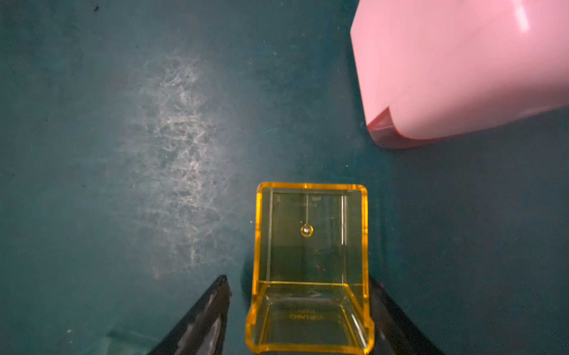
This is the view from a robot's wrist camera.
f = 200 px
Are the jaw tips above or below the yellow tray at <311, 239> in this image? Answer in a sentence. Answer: In the image, the jaw tips are below the yellow tray at <311, 239>.
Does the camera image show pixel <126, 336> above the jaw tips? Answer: No.
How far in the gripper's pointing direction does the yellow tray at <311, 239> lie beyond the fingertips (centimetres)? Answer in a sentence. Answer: The yellow tray at <311, 239> lies ahead of the gripper tips, along the gripper axis, by 1.9 centimetres.
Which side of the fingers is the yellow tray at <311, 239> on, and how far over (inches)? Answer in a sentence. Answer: Measured left/right from the fingertips, the yellow tray at <311, 239> sits 0.4 inches right.
